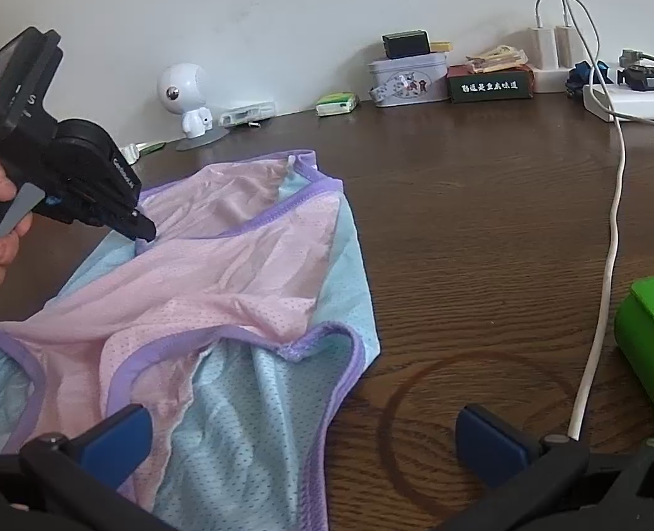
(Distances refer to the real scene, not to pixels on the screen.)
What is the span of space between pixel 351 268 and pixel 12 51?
0.818 ft

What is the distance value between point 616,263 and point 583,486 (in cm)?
17.9

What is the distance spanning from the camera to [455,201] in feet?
1.02

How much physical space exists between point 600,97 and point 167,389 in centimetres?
47.5

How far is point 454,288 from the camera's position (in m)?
0.23

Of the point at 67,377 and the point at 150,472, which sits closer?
the point at 150,472

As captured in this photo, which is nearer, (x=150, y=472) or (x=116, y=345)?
(x=150, y=472)

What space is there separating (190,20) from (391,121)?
399 millimetres

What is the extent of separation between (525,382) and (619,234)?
0.13 m

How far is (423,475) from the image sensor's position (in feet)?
0.47

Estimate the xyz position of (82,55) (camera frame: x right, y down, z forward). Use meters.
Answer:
(-0.454, -0.408, 0.736)

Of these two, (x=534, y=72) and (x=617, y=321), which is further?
(x=534, y=72)

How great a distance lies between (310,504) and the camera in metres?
0.14

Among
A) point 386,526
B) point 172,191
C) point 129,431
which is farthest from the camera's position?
point 172,191

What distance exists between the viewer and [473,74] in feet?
1.74

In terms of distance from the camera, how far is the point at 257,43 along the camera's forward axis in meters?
0.67

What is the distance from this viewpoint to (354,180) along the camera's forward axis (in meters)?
0.39

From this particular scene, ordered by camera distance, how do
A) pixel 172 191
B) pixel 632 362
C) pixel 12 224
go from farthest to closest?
pixel 172 191 → pixel 12 224 → pixel 632 362

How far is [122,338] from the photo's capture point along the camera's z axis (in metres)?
0.22

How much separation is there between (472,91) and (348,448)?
50.4 cm

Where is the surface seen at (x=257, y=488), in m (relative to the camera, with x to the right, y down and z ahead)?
(-0.024, 0.078, 0.150)

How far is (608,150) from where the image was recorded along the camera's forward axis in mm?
339

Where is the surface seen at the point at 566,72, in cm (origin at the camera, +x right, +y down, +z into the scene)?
(31.1, -25.6, 51.5)
